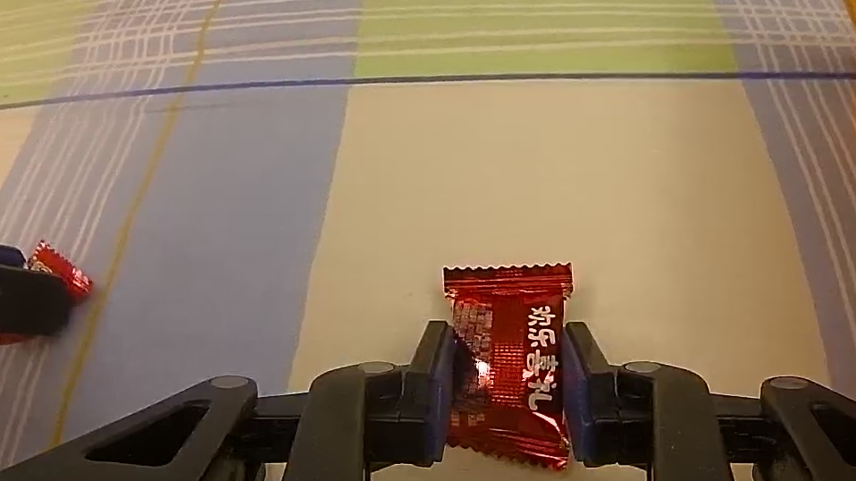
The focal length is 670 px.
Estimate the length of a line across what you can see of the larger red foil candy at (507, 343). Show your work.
True size ≈ 4.5 cm
Opposite edges: (507, 266), (507, 459)
Size in the image = 459 − 266 = 193 px
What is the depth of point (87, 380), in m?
0.164
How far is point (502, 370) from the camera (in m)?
0.139
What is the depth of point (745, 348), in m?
0.169
